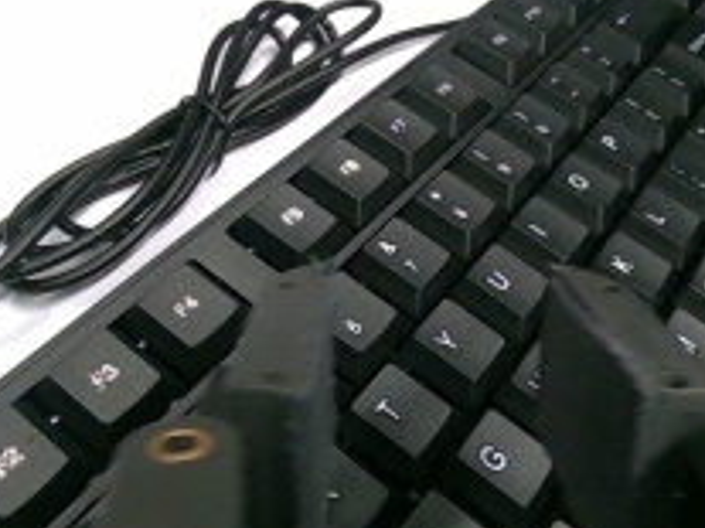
Along the camera's viewing axis, the keyboard at (604, 141) is 18 cm out.
Between the surface at (597, 83) and the surface at (672, 328), the greater distance from the camera belongs to the surface at (597, 83).
The surface at (114, 267) lies at roughly 16 cm from the camera.
